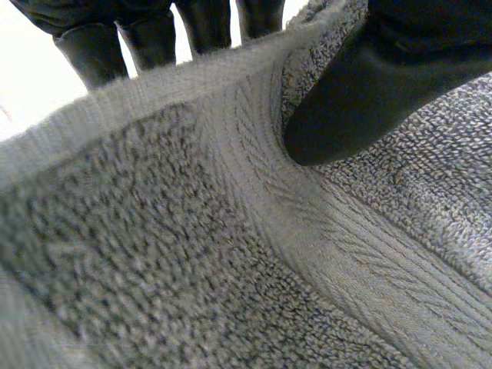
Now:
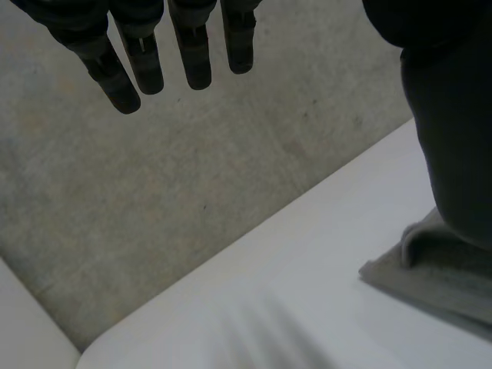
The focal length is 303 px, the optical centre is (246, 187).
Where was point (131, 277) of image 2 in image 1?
out of view
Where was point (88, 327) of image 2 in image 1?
out of view
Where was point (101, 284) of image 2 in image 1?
out of view
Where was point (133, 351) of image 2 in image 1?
out of view
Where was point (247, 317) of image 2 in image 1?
out of view
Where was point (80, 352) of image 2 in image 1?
out of view
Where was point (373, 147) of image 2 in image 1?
out of view
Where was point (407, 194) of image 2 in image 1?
out of view
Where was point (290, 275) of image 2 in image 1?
out of view
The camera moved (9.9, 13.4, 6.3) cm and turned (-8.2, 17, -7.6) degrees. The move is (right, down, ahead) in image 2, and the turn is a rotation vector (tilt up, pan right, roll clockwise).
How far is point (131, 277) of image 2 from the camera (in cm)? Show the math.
In image 1: out of view, so can't triangulate
Depth ≈ 61.1 cm
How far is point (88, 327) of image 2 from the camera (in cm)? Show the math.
In image 1: out of view, so can't triangulate
Depth ≈ 59.3 cm
